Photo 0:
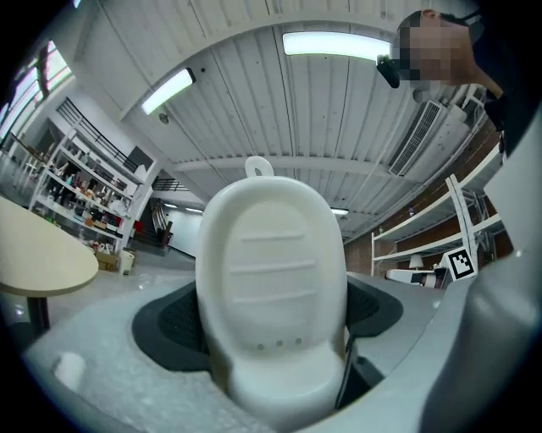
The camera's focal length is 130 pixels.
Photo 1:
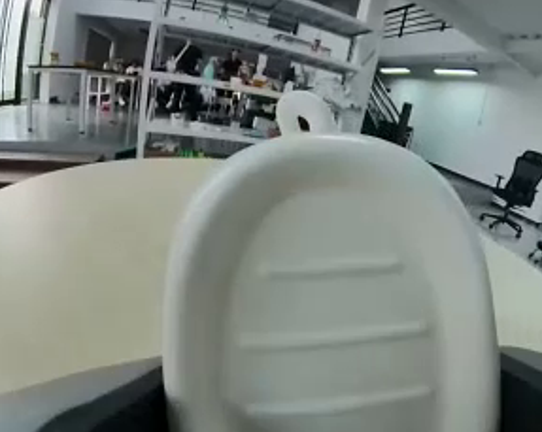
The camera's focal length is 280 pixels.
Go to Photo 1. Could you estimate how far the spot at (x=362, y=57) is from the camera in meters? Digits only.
2.56
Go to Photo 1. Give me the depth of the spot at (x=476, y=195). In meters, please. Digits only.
4.22
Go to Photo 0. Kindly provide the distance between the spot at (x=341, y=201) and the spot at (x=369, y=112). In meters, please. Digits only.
2.29
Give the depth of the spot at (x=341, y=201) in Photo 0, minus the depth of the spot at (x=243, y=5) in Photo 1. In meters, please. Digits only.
0.67
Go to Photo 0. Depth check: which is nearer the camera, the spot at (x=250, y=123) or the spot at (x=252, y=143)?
spot at (x=250, y=123)
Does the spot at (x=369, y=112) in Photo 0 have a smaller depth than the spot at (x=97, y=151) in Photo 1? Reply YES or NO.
YES
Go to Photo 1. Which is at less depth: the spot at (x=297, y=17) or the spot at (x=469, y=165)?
spot at (x=297, y=17)
